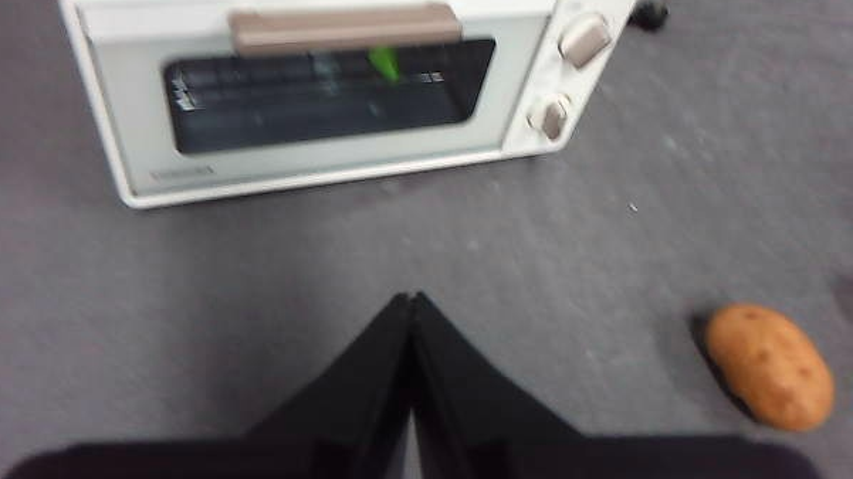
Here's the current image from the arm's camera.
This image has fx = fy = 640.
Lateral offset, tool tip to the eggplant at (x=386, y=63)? 1.8 cm left
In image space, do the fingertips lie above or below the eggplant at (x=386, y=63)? Below
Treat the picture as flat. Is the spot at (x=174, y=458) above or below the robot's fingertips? Below
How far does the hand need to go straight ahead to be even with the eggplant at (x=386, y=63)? About 34.8 cm
